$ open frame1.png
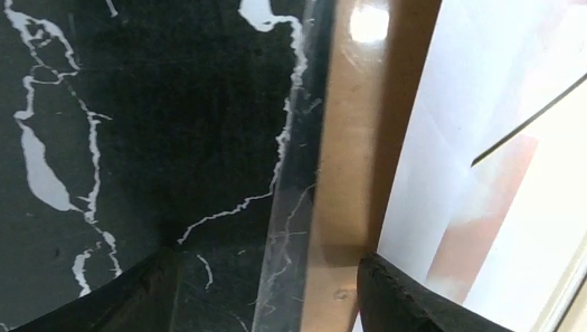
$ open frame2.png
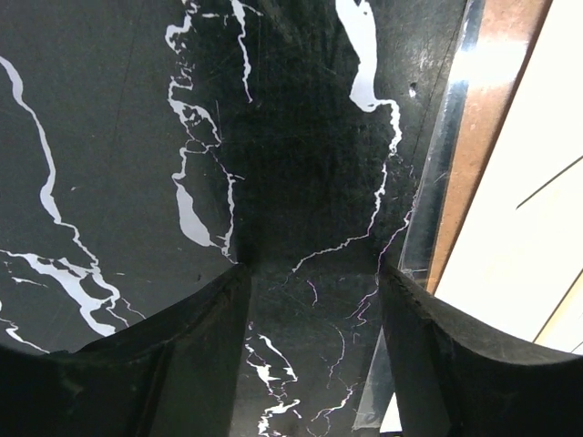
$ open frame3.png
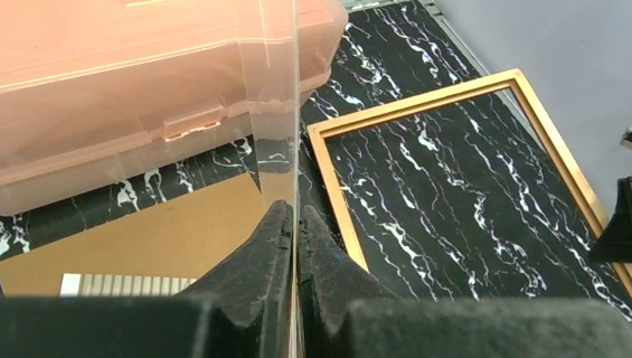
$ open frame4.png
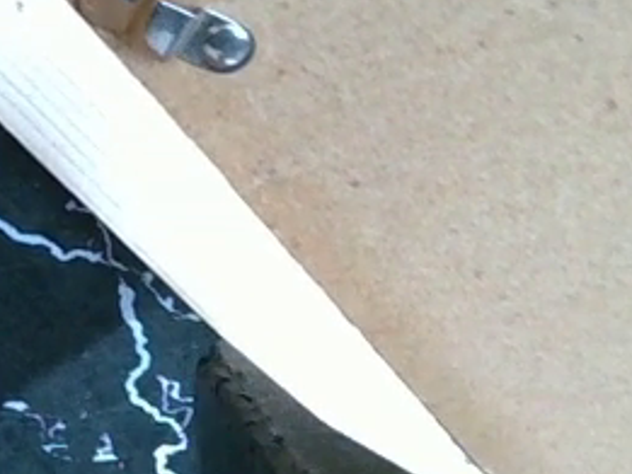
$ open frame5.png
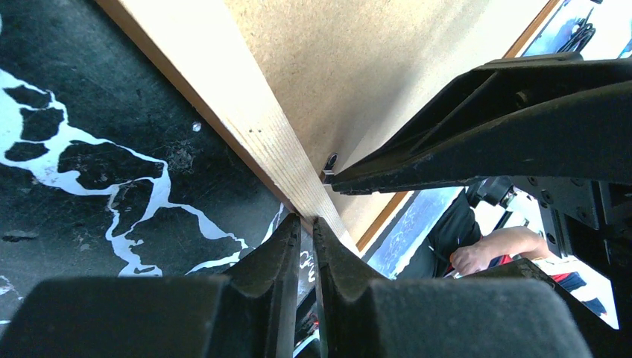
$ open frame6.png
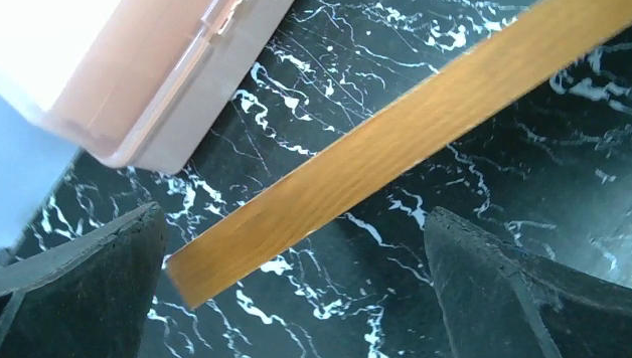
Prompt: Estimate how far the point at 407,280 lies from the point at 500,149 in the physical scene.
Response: 15.7 cm

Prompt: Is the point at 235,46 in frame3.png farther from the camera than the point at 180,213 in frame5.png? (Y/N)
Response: Y

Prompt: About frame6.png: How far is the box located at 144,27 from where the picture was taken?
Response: 39.0 cm

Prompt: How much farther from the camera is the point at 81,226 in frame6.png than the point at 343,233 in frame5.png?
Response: 39.7 cm

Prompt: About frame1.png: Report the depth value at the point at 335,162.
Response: 13.4 cm

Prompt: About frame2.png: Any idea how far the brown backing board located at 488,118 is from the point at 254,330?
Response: 12.5 cm

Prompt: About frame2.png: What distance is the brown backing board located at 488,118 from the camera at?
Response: 10.6 cm

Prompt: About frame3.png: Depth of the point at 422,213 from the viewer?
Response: 70.6 cm

